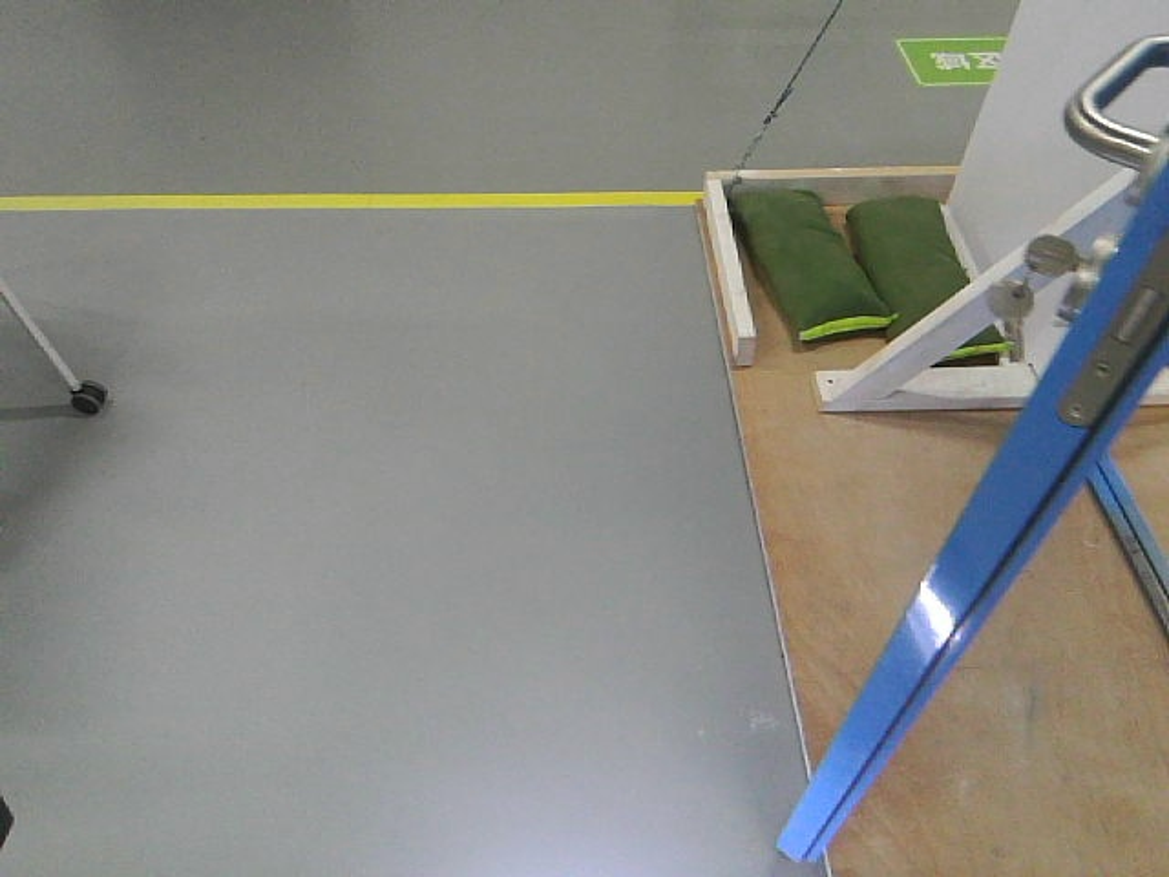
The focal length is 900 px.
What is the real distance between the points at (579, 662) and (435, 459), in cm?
48.2
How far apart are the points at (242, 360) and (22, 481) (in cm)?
44.9
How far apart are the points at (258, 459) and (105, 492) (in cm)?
27.1
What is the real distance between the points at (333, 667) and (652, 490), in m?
0.610
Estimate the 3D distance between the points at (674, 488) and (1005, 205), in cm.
88.1
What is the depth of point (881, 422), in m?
1.663
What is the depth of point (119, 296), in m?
1.946
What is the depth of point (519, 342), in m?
1.836
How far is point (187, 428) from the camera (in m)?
1.707
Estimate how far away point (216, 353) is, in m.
1.860
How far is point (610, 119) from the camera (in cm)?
242.5
